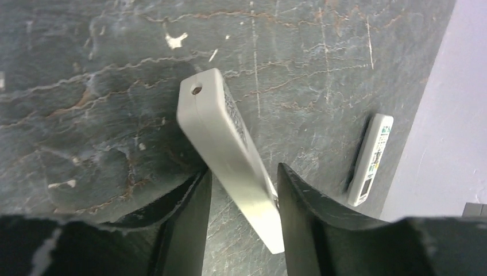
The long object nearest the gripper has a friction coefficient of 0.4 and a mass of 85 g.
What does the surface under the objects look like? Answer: It is a dark gray surface with brownish, crack-like veins and pale flecks.
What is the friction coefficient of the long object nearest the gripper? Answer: It is 0.4.
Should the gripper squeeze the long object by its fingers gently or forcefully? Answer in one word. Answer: Gently
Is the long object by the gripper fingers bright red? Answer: No, it is a pale gray or off-white color.
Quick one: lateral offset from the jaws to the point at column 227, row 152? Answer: 0.8 centimetres left
